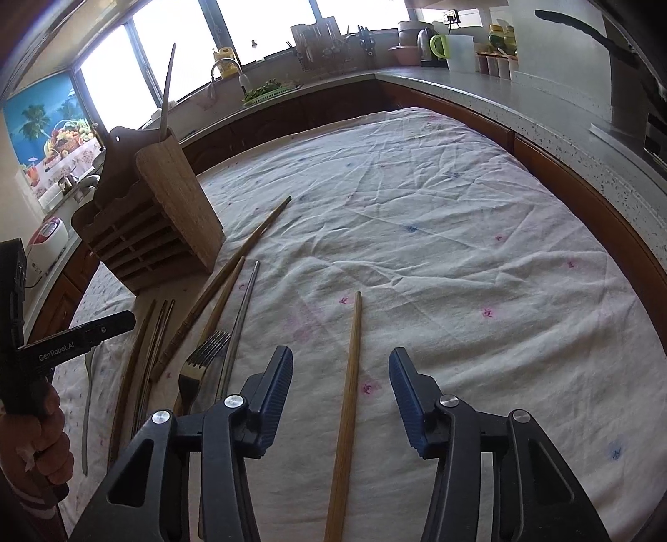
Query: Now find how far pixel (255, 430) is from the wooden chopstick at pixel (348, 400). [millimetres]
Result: 64 millimetres.
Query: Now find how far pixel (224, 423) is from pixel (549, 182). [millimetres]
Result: 358 millimetres.
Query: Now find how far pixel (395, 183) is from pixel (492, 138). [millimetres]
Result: 229 millimetres.
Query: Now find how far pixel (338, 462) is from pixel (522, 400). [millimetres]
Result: 99 millimetres.
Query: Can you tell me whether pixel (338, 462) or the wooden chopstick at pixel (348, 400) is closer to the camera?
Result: Pixel (338, 462).
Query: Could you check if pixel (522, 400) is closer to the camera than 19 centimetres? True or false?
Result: True.
